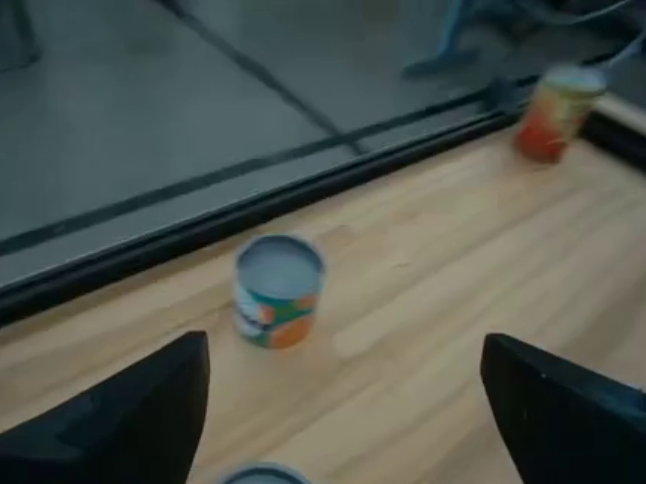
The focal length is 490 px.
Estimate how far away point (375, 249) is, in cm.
45.3
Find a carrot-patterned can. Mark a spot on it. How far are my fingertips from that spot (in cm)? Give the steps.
Where the fingertips would meet: at (354, 358), depth ~ 11.0 cm
Carrot-patterned can: at (570, 89), depth ~ 54.8 cm
Ahead = object depth - fingertip depth = 54.8 - 11.0 = 43.8 cm
Right of the fingertips ~ 28.8 cm
Down from the fingertips ~ -23.0 cm
Straight-line distance = sqrt(ahead**2 + right**2 + down**2) = sqrt(43.8**2 + 28.8**2 + (-23.0)**2) = 57.2 cm
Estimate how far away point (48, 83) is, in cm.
236.3
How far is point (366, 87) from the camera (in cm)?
278.9
